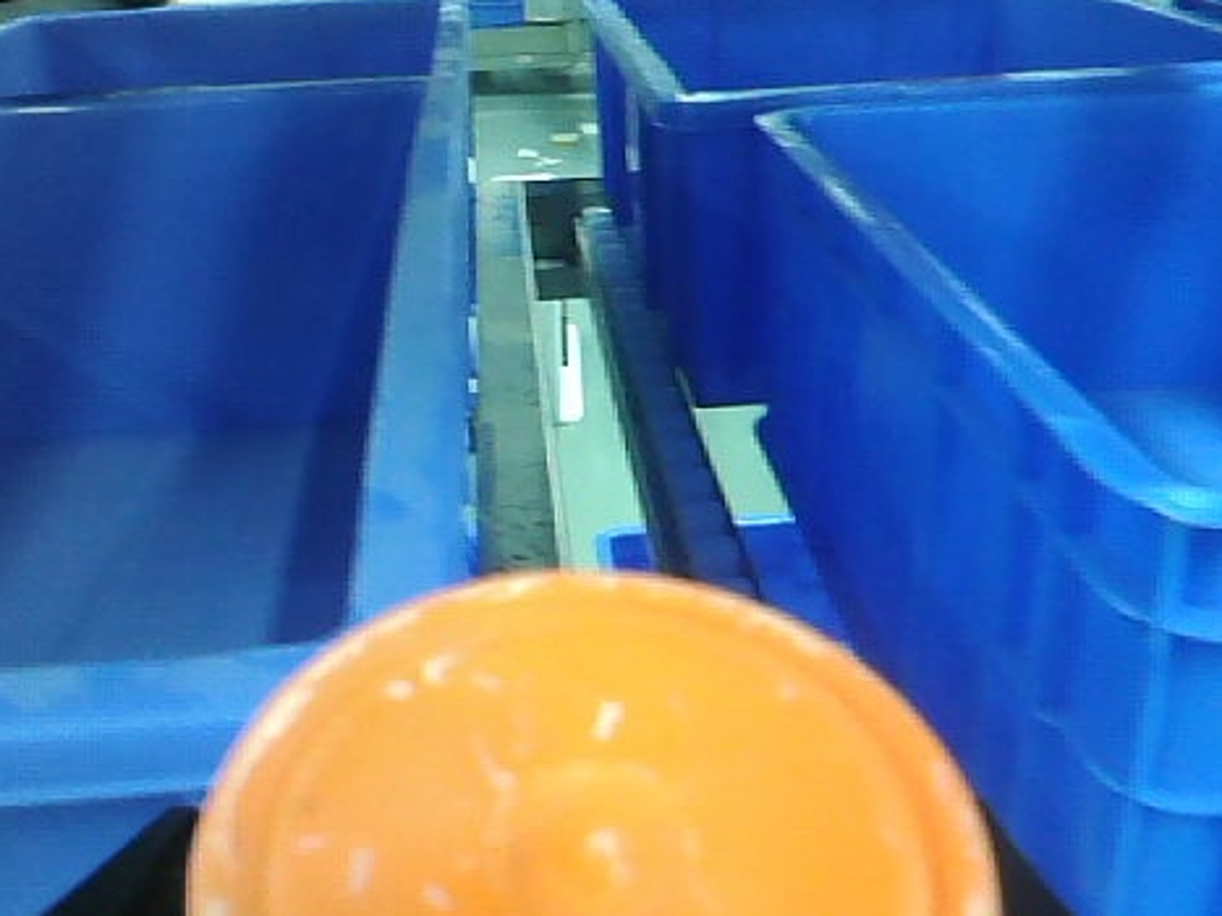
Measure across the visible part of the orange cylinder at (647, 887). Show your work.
Actual span ≈ 5.1 cm
Endpoints: (189, 887), (998, 887)
Span in pixels = 998 - 189 = 809 px
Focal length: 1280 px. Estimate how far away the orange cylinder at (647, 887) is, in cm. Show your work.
Distance from the camera = focal length · actual span / span in pixels = 1280 · 5.1 / 809 = 8.1 cm
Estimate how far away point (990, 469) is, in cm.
34.0
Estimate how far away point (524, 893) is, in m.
0.078
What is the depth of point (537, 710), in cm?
8.8
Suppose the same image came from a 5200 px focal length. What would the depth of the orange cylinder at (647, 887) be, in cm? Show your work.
Distance from the camera = focal length · actual span / span in pixels = 5200 · 5.1 / 809 = 32.8 cm
